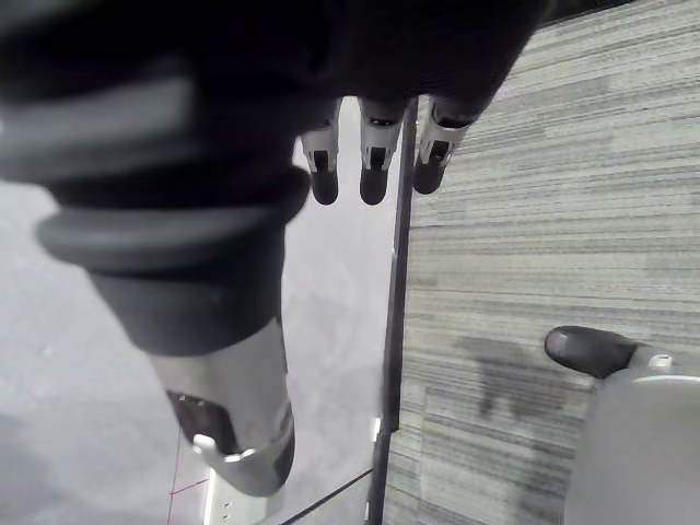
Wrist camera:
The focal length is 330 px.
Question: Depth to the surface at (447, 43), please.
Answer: 5.9 centimetres

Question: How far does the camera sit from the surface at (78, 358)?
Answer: 25.9 centimetres

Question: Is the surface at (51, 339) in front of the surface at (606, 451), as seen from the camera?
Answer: No

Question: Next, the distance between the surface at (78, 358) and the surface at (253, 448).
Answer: 26.5 centimetres

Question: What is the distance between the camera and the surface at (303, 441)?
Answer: 47.6 centimetres

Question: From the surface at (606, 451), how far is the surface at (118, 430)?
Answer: 34.6 centimetres

